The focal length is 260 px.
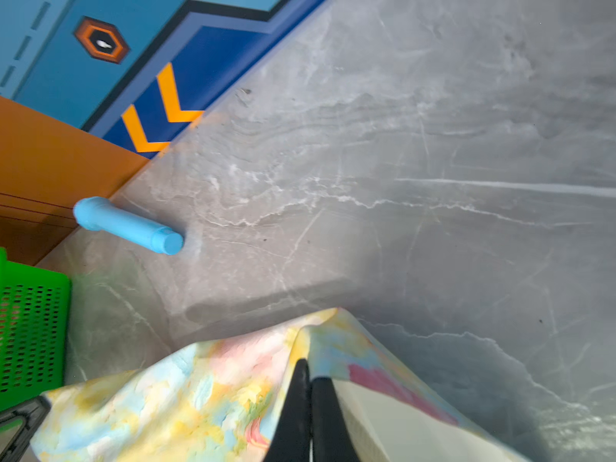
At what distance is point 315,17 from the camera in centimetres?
27.2

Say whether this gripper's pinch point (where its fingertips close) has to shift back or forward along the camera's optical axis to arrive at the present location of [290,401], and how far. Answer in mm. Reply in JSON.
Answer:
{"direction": "back", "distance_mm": 22}

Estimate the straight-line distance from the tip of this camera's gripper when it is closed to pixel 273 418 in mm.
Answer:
138

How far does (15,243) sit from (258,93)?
628mm

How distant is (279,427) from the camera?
0.066 m

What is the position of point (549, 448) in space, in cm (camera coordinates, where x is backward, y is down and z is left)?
(-13.3, 10.3, -12.2)

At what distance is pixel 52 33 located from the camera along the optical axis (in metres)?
0.261

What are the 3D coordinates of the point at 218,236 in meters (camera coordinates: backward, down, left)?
(-0.288, 0.006, 0.100)

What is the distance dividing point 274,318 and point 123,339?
25.0 centimetres

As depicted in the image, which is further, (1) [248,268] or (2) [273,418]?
(1) [248,268]

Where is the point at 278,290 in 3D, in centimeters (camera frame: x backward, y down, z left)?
(-23.5, 5.0, 2.7)

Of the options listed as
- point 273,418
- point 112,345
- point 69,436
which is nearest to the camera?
point 273,418

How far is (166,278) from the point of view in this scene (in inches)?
12.75

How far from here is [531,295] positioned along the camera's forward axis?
0.146 metres

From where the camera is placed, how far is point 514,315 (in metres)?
0.148

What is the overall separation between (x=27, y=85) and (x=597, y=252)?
527mm

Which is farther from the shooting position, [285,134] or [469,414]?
[285,134]

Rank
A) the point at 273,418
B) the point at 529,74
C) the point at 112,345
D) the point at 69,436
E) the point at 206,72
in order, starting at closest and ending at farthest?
the point at 529,74
the point at 273,418
the point at 69,436
the point at 206,72
the point at 112,345

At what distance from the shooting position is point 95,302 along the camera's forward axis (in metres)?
0.404

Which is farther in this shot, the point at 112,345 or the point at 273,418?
the point at 112,345

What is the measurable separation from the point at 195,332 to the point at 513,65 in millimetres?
346

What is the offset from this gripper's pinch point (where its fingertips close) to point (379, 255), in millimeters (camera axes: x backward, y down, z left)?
(-98, -31, -53)

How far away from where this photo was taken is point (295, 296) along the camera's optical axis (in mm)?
225

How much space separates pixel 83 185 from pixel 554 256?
0.619 meters

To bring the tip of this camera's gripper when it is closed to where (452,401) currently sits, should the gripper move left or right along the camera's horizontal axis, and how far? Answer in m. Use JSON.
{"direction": "right", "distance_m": 0.086}

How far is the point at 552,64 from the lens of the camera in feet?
0.518

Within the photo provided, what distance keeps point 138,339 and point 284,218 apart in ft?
0.822
